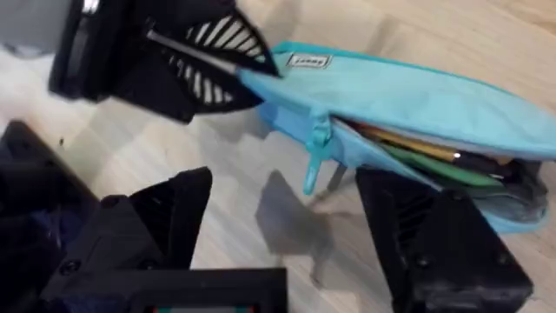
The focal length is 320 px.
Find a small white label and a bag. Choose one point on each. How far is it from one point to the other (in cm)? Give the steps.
Small white label: pixel (315, 61), depth ≈ 24.7 cm
Bag: pixel (439, 108), depth ≈ 19.2 cm
Gap across the image ≈ 8.2 cm
Depth gap = 24.7 - 19.2 = 5.5 cm
Distance = √(gap across the image² + depth gap²) = √(8.2² + 5.5²) = 9.9 cm
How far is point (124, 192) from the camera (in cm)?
36.4
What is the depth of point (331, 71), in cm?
23.3
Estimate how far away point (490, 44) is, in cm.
25.3
